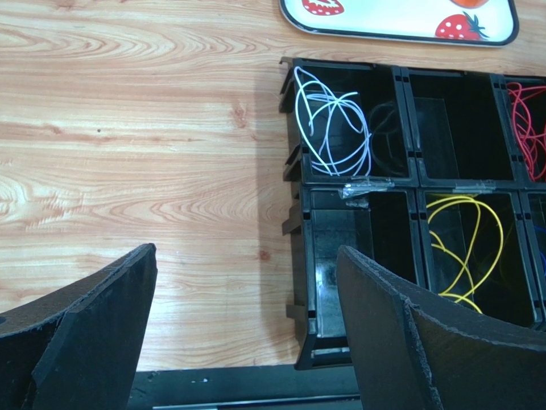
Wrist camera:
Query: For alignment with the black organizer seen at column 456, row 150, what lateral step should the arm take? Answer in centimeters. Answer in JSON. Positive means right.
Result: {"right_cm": 26.6}
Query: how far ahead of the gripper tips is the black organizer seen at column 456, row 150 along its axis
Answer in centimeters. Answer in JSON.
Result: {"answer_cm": 28.0}
